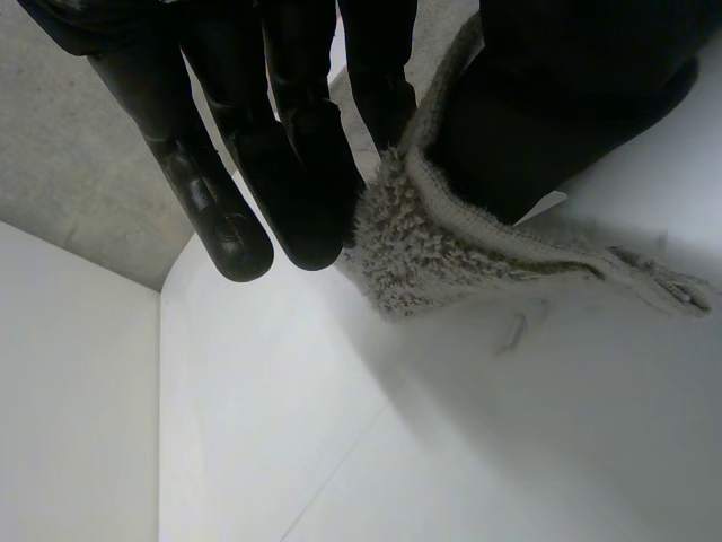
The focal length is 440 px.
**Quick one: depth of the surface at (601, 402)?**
0.125 meters

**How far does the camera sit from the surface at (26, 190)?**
0.565 meters

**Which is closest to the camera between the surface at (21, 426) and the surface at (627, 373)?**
The surface at (627, 373)

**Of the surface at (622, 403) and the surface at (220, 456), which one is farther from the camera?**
The surface at (220, 456)

